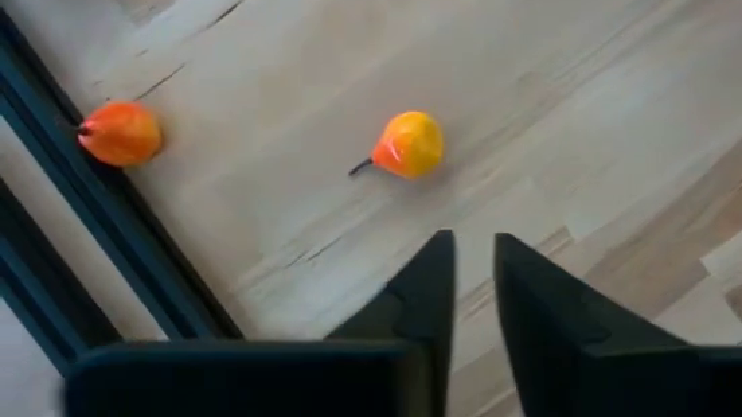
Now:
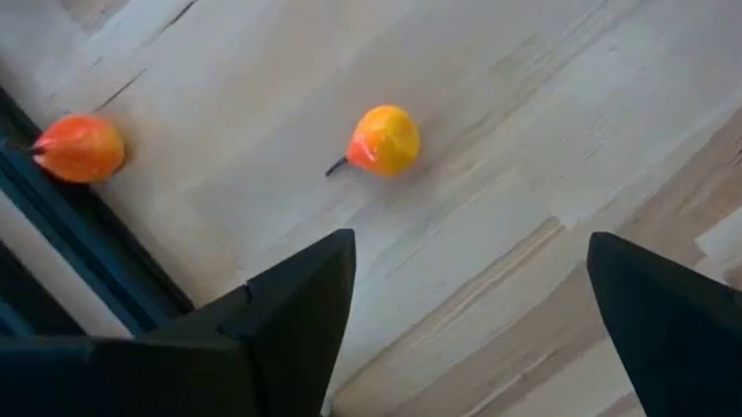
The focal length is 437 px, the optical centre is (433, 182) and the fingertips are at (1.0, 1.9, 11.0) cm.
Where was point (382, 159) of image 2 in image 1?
[407, 162]
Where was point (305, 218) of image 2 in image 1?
[326, 214]
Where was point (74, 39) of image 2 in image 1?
[122, 31]
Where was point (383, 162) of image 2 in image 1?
[408, 165]
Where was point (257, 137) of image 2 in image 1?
[286, 134]
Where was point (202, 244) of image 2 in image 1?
[224, 232]
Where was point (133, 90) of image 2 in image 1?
[173, 82]
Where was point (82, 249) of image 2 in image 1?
[113, 231]
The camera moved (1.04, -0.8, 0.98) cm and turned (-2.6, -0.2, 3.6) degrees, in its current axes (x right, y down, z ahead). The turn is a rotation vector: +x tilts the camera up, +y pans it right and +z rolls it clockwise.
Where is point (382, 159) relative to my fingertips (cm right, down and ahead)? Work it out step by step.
In image 1: (407, 162)
Lens distortion: small
With the camera's turn undone = (407, 162) rotated by (2.6, 0.2, -3.6) degrees = (407, 144)
Disparity in x = 407 - 382 = 25 px
Pixels from centre = 407 - 433 = -26 px
Depth = (focal length * move right - pixels from centre * move ahead) / disparity = (437 * 1.04 - (-26) * 0.98) / 25 = (454.48 - (-25.48)) / 25 = 479.96 / 25 = 19.2 cm
Right of the camera = (x - centre x) * depth / focal length = (382 - 433) * 19.2 / 437 = -2.2 cm
Down from the camera = (y - centre y) * depth / focal length = (159 - 182) * 19.2 / 437 = -1.0 cm
From the fingertips = (right, down, depth) - fingertips = (-2.2, -1.0, 19.2) - (1.0, 1.9, 11.0) = (-3.2, -2.9, 8.2) cm
Between the fingers? no
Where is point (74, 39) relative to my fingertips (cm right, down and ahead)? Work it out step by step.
In image 1: (122, 31)
Lens distortion: small
With the camera's turn undone = (122, 31) rotated by (2.6, 0.2, -3.6) degrees = (110, 29)
Disparity in x = 110 - 74 = 36 px
Pixels from centre = 110 - 433 = -323 px
Depth = (focal length * move right - pixels from centre * move ahead) / disparity = (437 * 1.04 - (-323) * 0.98) / 36 = (454.48 - (-316.54)) / 36 = 771.02 / 36 = 21.4 cm
Right of the camera ~ -17.8 cm
Down from the camera ~ -7.1 cm
From the fingertips = (right, down, depth) - fingertips = (-17.8, -7.1, 21.4) - (1.0, 1.9, 11.0) = (-18.8, -9.0, 10.4) cm
Between the fingers? no
